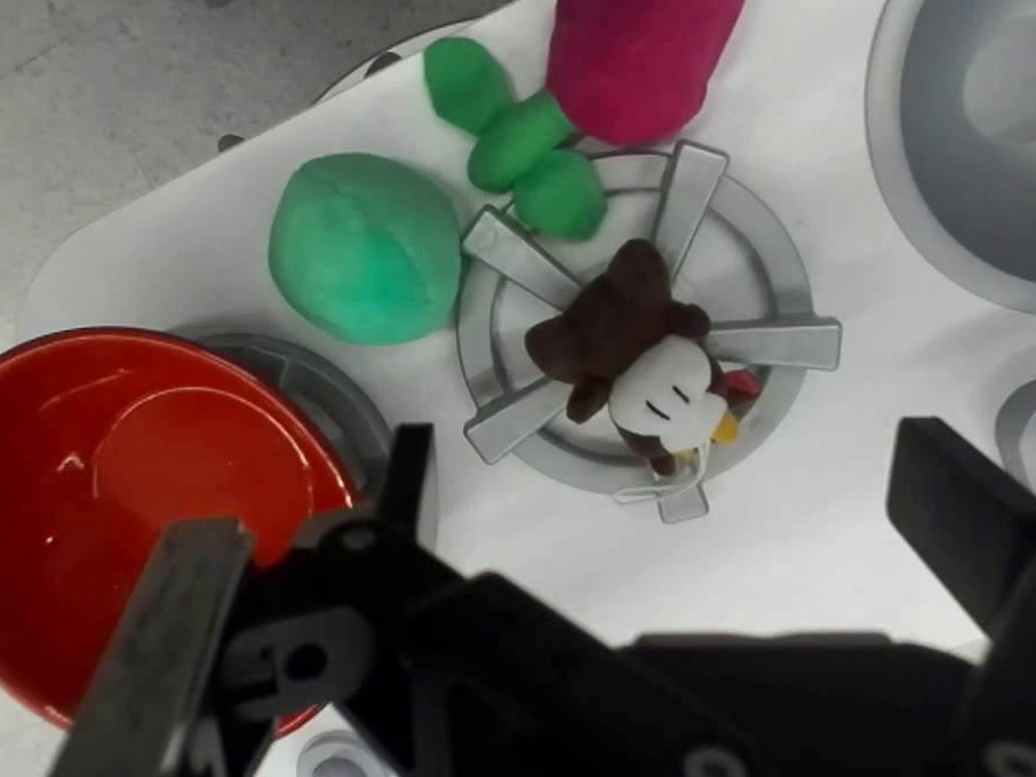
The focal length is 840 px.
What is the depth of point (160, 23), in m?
0.77
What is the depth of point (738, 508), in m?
0.34
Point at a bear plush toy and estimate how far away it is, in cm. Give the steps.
Pixel: (614, 331)
Edge pixels: (581, 291), (702, 449)
Span in the image = √((702 - 581)² + (449 - 291)²) = 199 px
True span ≈ 6.8 cm
Depth = focal length × true span / span in the image = 840 × 6.8 / 199 = 28.7 cm
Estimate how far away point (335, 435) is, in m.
0.35
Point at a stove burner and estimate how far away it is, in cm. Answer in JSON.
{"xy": [780, 346], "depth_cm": 30.2}
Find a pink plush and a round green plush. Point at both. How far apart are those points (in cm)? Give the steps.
Pink plush: pixel (643, 45), depth ≈ 26.2 cm
Round green plush: pixel (367, 252), depth ≈ 27.0 cm
Difference across the image ≈ 10.8 cm
Depth difference = 27.0 - 26.2 = 0.8 cm
Total distance = √(difference across the image² + depth difference²) = √(10.8² + 0.8²) = 10.8 cm
